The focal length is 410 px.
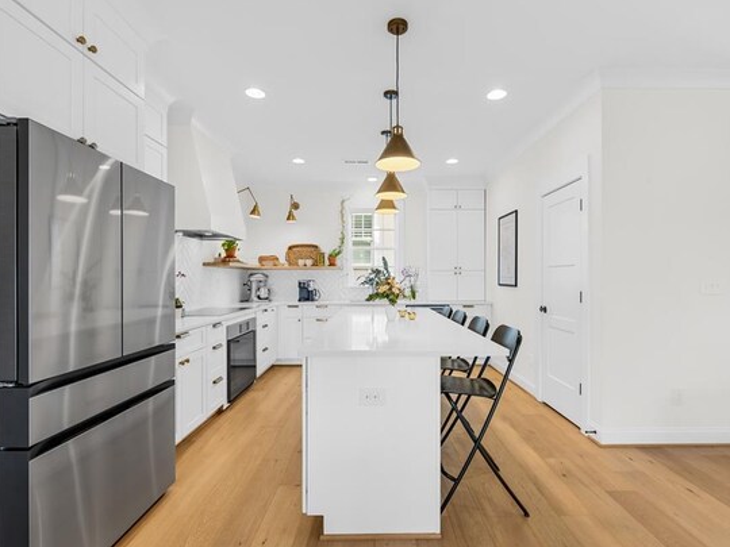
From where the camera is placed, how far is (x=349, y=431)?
6.21 ft

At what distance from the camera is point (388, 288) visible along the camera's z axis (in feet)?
9.75

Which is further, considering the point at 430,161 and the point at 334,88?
the point at 430,161

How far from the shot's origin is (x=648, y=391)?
286 centimetres

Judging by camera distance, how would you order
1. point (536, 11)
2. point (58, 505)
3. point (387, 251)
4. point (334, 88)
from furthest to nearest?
1. point (387, 251)
2. point (334, 88)
3. point (536, 11)
4. point (58, 505)

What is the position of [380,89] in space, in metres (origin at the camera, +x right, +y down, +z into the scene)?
(0.12, -1.40, 3.08)

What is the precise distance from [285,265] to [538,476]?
174 inches

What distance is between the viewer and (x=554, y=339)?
366 cm

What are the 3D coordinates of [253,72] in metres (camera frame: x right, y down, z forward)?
(-0.77, -1.41, 2.88)

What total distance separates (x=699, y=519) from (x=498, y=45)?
2.85 m

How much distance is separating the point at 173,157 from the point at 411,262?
3.64m

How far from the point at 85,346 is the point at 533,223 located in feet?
12.7

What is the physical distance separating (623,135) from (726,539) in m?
2.50

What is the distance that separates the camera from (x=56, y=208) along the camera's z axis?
1528 mm

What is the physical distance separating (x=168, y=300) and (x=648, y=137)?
3.41 m

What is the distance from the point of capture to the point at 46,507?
1.51m

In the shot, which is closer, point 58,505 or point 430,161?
point 58,505

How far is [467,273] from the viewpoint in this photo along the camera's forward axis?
19.0ft

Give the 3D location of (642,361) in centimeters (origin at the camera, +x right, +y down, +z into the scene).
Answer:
(203, 64, 287)

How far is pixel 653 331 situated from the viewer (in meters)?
2.87

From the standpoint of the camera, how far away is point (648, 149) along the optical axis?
2.88 meters

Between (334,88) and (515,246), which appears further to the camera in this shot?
(515,246)

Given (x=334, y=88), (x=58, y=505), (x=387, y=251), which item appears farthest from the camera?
(x=387, y=251)
